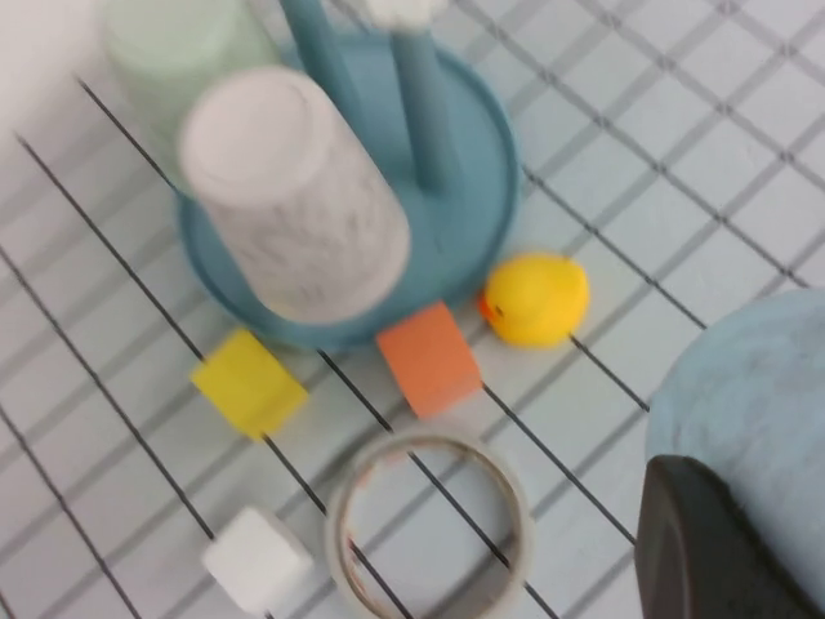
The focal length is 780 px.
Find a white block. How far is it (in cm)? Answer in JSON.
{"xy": [257, 561], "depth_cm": 35.3}
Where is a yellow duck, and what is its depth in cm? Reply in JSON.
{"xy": [536, 301], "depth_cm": 37.0}
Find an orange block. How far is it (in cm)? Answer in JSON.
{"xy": [428, 359], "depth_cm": 36.6}
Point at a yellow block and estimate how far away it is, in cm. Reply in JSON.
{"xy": [249, 383], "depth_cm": 37.9}
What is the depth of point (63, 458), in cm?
39.7
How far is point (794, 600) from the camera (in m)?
0.077
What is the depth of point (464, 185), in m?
0.431
